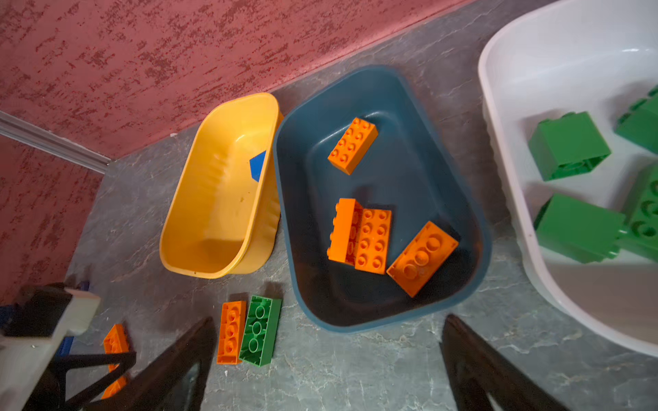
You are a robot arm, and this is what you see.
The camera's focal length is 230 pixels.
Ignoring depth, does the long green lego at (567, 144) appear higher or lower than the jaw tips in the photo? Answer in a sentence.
In the photo, the long green lego at (567, 144) appears higher than the jaw tips.
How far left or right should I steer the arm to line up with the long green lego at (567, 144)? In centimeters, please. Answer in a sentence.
Lining my fingers up with the long green lego at (567, 144) takes a sideways move of 19.6cm right.
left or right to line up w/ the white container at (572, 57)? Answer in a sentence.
Measured against the claw, the white container at (572, 57) lies right.
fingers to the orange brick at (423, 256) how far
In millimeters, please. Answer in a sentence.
Distance from the claw tips to the orange brick at (423, 256) is estimated at 158mm.
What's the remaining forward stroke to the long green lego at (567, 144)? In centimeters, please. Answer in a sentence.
Counting only the direction the gripper points, the long green lego at (567, 144) is ahead of the jaw tips by 11.9cm.
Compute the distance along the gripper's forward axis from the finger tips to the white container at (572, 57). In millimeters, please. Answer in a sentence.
To be level with the white container at (572, 57), the gripper must still advance 192mm.
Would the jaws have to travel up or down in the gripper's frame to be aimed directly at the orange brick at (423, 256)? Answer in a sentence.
In the gripper frame, the vertical direction toward the orange brick at (423, 256) is down.
